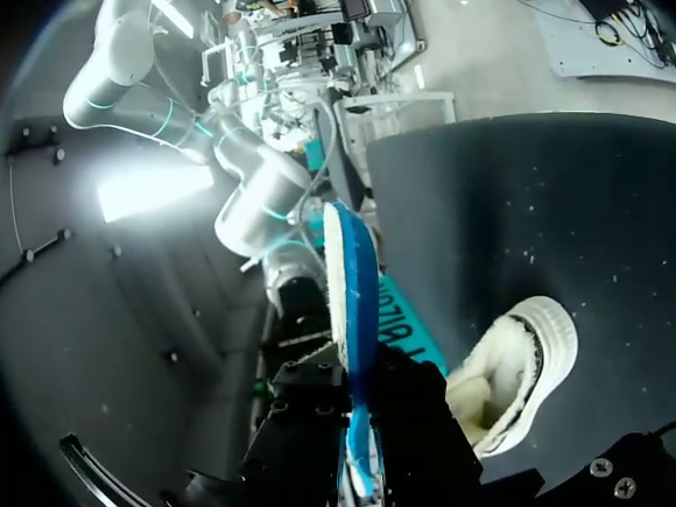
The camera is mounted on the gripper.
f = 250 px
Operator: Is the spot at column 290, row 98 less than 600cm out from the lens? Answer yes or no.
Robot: Yes
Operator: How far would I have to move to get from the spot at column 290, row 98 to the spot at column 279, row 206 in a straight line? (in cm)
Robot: Around 461.8cm, point to point.
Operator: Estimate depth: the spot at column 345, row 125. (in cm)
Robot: Looks like 111.7cm.
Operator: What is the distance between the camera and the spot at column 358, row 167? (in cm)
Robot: Looks like 123.0cm.
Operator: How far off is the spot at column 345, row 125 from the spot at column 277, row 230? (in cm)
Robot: My estimate is 95.5cm.
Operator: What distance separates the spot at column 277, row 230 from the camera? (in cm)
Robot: Close to 38.8cm.
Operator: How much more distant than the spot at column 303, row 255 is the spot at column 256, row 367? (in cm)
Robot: The gap is 292.3cm.
